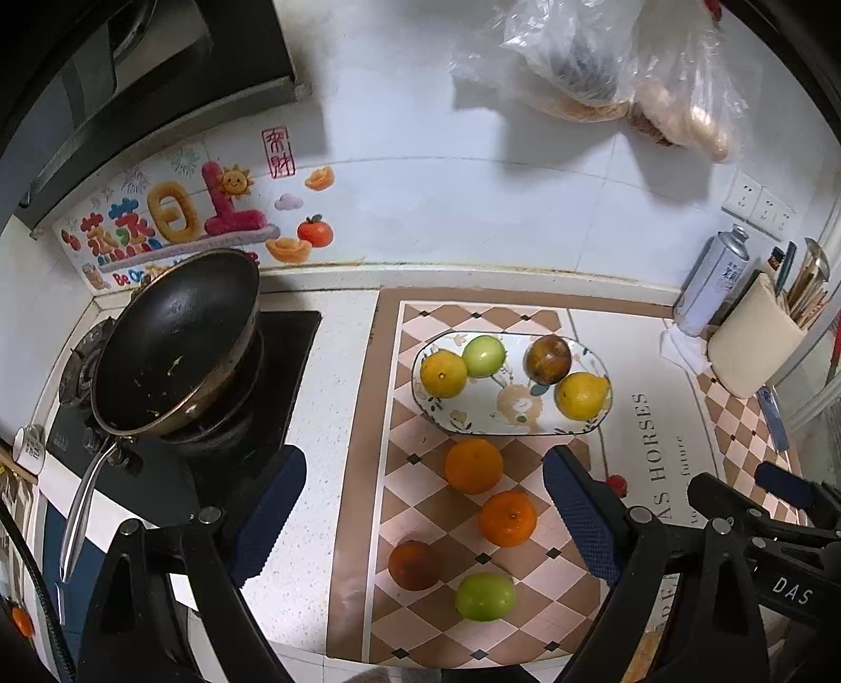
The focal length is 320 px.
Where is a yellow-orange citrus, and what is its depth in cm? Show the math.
Position in the image: (443, 374)
Endpoints: (430, 354), (457, 395)
Apparent size = √((457 − 430)² + (395 − 354)²) = 49 px
Real size ≈ 5.8 cm
Depth = focal length × real size / apparent size = 320 × 5.8 / 49 = 37.9 cm
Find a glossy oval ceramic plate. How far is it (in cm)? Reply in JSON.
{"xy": [513, 426], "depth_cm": 37.9}
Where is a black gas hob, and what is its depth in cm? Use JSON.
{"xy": [285, 368], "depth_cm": 45.0}
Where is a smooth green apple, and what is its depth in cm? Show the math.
Position in the image: (484, 356)
Endpoints: (478, 336), (491, 375)
Apparent size = √((491 − 478)² + (375 − 336)²) = 41 px
Real size ≈ 5.3 cm
Depth = focal length × real size / apparent size = 320 × 5.3 / 41 = 41.4 cm
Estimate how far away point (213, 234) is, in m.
0.461
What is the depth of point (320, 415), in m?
0.408
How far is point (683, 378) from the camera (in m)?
0.422
